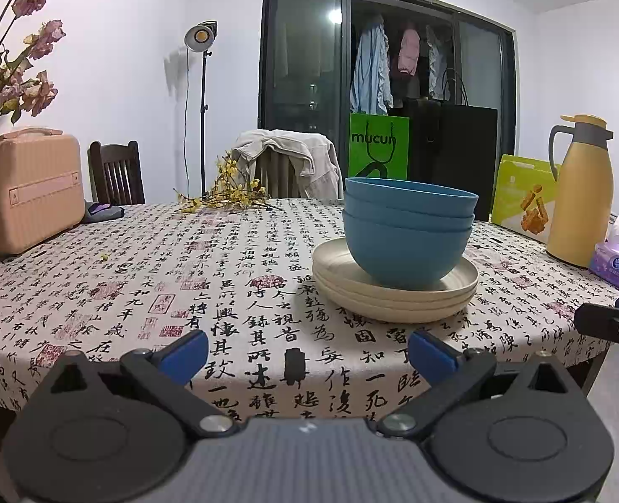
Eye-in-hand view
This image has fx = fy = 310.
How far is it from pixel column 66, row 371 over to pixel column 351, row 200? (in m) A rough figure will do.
0.3
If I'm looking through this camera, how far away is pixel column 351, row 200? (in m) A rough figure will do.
0.3
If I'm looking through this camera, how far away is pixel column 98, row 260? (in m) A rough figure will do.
0.4
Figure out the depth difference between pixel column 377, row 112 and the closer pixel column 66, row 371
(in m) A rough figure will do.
2.7
